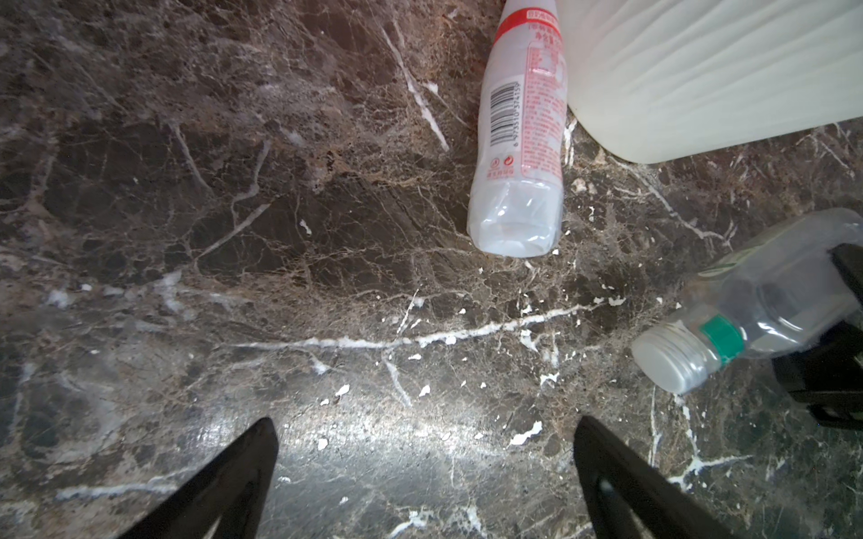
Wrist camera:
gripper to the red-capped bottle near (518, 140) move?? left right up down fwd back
Right 0.054 m, then up 0.068 m, then forward 0.121 m.

